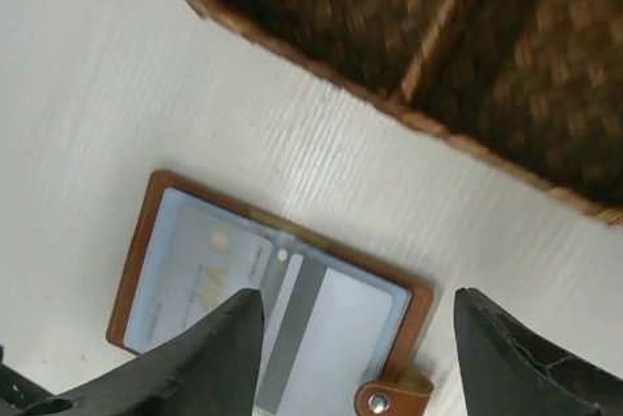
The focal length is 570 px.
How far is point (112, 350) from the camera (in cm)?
32.3
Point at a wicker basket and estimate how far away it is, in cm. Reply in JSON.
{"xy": [557, 31], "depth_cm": 24.6}
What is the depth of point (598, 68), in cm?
24.5
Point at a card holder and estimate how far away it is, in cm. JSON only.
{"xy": [387, 394], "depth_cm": 26.8}
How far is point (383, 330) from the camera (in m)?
0.278
